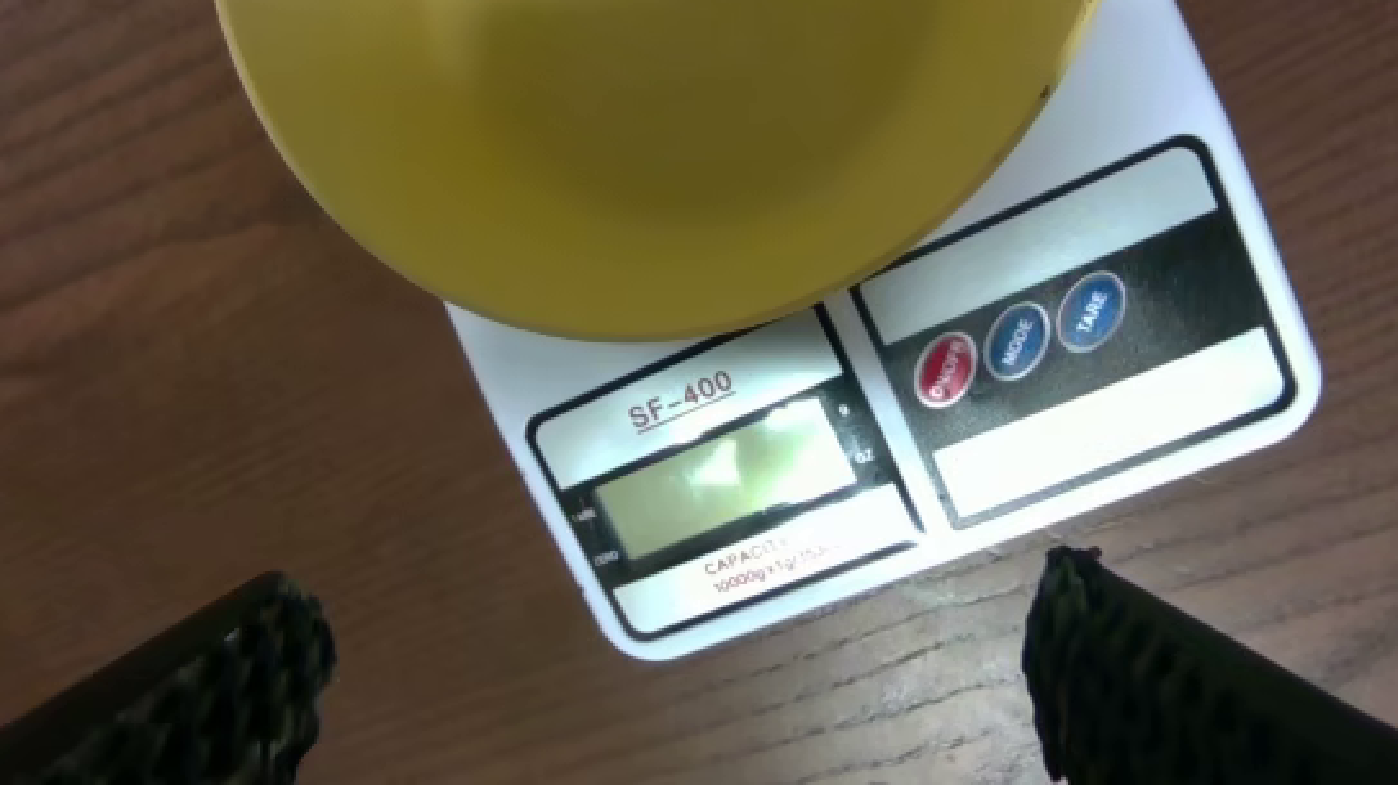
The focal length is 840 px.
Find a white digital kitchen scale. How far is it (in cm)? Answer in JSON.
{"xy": [768, 464], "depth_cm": 17.1}
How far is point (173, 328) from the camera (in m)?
0.22
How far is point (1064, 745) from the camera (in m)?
0.09
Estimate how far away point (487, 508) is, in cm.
20.3
